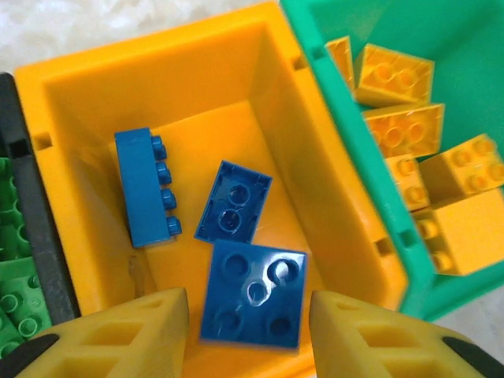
Operator: how far to the square blue brick located at (253,295) from gripper tips in each direction
(in cm)
Robot: right: 0.1 cm / up: 0.0 cm / forward: 0.4 cm
Operator: Please report the distance between the fingertips and the long blue brick located at (146,185). (in cm)
Robot: ~9.8 cm
Operator: In the approach direction, what's the distance between the fingertips and the small blue brick located at (234,201)? (in cm)
Robot: ~8.5 cm
Operator: left/right distance from the fingertips to the small blue brick located at (234,201)
(in cm)
Robot: left: 0.9 cm
